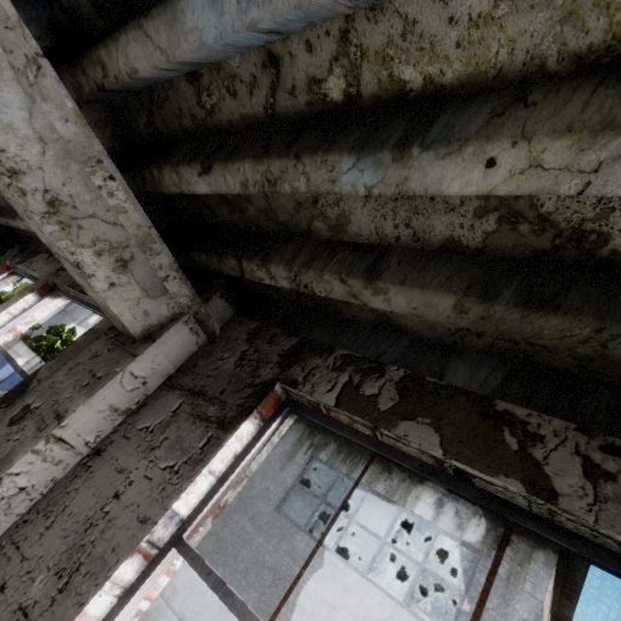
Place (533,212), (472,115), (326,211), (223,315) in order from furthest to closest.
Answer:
(223,315) → (326,211) → (533,212) → (472,115)

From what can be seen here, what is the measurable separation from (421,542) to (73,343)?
20.1m

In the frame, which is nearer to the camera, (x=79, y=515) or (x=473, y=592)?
(x=79, y=515)

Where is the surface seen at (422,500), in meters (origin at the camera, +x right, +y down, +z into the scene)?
(3.16, 5.35, 10.94)

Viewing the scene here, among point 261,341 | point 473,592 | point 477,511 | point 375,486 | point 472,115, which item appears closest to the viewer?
point 472,115

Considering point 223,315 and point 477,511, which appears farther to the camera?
point 477,511

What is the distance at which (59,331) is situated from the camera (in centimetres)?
4220

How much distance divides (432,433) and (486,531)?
10.6 metres

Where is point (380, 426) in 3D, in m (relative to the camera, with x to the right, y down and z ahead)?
(0.29, 0.49, 1.65)

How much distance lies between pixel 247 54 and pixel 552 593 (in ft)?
47.7

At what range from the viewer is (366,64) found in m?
1.17

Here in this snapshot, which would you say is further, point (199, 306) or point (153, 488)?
point (199, 306)

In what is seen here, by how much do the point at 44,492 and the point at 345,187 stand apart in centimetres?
209

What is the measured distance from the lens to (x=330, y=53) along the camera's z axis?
1.22m

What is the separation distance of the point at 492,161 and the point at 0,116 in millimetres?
1927

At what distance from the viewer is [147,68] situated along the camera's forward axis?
5.04 feet

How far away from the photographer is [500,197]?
1191 mm

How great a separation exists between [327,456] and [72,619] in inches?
479

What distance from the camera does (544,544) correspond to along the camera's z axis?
9.31m

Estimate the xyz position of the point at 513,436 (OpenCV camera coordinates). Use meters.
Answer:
(0.75, 0.46, 1.44)

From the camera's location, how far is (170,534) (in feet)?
5.59

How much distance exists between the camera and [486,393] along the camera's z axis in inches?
63.0

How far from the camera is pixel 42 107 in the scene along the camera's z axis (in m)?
1.69
